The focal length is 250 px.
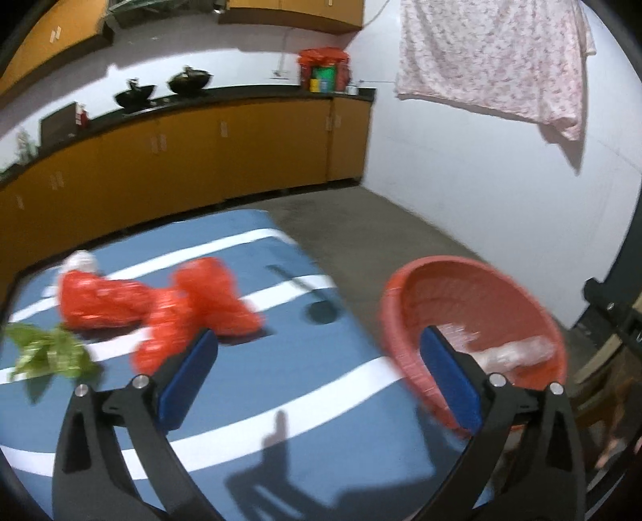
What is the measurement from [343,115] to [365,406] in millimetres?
1839

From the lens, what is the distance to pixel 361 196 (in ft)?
6.094

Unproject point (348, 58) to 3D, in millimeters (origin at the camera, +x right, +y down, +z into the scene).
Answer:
(248, -1780, 1603)

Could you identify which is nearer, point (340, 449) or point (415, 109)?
point (340, 449)

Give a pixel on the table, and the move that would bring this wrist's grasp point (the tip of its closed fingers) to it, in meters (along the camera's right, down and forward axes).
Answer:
(281, 384), offset (-0.032, 0.065, 0.051)

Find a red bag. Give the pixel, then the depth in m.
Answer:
(323, 55), 1.485 m

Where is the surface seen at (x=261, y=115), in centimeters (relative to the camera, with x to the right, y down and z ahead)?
(-36.9, -91.4, 131.4)

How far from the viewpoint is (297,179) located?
5.622ft

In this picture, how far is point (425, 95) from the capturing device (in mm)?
1183

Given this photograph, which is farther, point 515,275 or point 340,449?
point 515,275

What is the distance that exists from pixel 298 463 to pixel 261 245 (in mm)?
278

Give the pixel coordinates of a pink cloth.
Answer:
[493,59]

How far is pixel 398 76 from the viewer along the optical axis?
1.272m

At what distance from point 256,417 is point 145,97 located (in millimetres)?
1806

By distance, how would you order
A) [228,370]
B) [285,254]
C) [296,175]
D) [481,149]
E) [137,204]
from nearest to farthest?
[228,370] < [285,254] < [481,149] < [137,204] < [296,175]

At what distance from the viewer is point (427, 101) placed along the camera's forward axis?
47.73 inches

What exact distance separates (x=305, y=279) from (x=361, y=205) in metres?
1.529

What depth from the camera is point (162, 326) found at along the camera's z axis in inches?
6.66

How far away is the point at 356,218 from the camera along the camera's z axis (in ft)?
5.090

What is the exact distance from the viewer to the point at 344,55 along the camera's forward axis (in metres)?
1.560

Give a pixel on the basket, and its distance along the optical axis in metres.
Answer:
(474, 281), 0.351 metres
